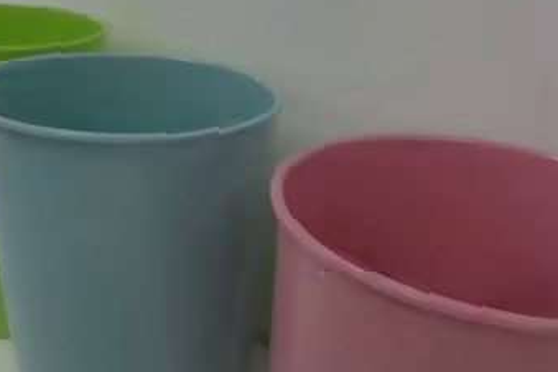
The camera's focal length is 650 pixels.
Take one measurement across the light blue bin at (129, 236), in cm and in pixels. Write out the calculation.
Actual size: about 14.0 cm
Opposite edges: (0, 269), (260, 269)
Apparent size = 260 - 0 = 260 px
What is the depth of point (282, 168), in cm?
25.2
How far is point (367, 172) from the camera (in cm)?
30.5
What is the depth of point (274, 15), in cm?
40.7
